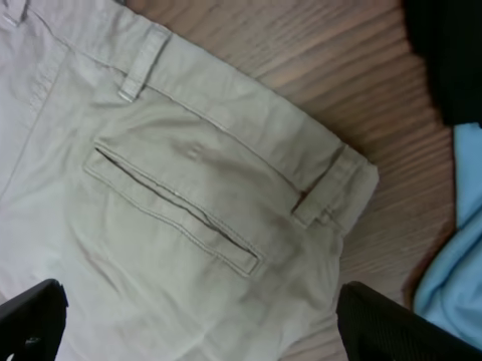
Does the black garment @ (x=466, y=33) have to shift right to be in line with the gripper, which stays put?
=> no
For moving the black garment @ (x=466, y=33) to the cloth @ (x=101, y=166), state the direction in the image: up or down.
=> down
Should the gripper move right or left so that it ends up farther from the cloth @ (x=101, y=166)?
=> right
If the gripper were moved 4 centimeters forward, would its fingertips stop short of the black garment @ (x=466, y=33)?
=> yes
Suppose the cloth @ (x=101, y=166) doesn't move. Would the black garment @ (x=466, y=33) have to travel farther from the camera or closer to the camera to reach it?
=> farther
